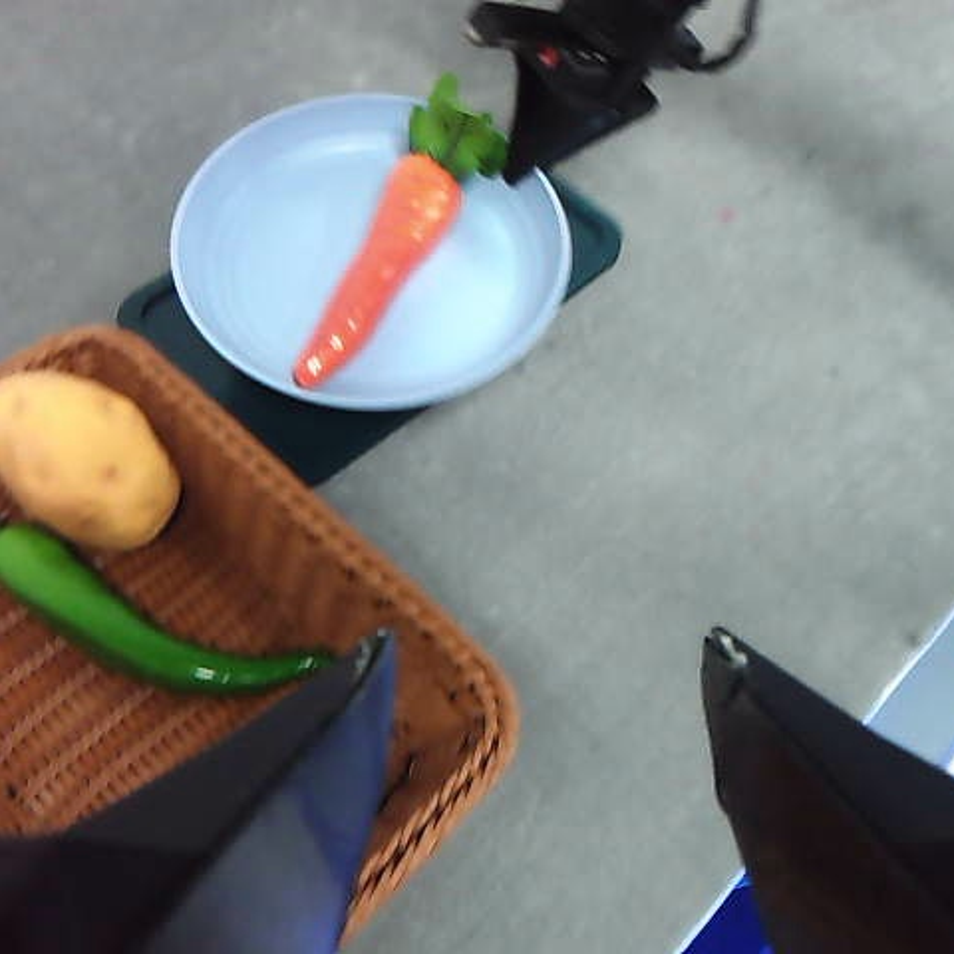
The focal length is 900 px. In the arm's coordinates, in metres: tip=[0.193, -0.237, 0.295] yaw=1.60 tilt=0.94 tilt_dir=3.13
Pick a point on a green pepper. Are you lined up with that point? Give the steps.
Green pepper: at (122, 617)
Where the gripper would land if lowered vertically: (515, 925)
Offset right in the image ≈ -0.168 m
Offset up in the image ≈ 0.110 m
Image right, in the arm's axes = (cos(yaw), sin(yaw)) = (cos(1.60), sin(1.60)) = (-0.029, 1.000)
Image up, in the arm's axes = (-sin(yaw), cos(yaw)) = (-1.000, -0.029)
Move = offset right × image right + offset up × image up = -0.168 × (-0.029, 1.000) + 0.110 × (-1.000, -0.029) = (-0.105, -0.171) m
Goal = tip + move = (0.193, -0.237) + (-0.105, -0.171) = (0.088, -0.408) m
Length of the move = √((-0.105)² + (-0.171)²) = 0.201 m
Lined up (within 0.02 m)? 0.201 ≥ 0.02, so no
